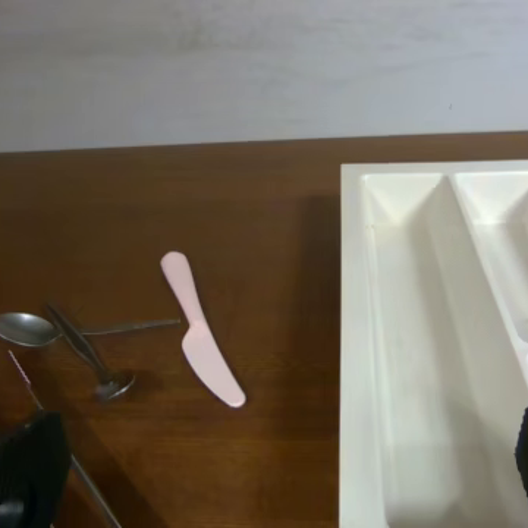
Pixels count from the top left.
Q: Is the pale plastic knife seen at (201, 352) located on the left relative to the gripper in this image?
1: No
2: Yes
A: 2
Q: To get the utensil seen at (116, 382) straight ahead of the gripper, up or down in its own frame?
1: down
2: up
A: 1
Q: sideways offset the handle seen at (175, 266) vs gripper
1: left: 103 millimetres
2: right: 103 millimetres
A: 1
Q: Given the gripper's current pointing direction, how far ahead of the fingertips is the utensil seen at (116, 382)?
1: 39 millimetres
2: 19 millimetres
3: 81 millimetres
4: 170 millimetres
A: 4
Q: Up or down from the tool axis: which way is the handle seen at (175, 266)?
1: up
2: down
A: 2
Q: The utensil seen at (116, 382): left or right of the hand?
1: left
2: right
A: 1
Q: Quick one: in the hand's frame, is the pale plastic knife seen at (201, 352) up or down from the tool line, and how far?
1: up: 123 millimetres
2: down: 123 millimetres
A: 2
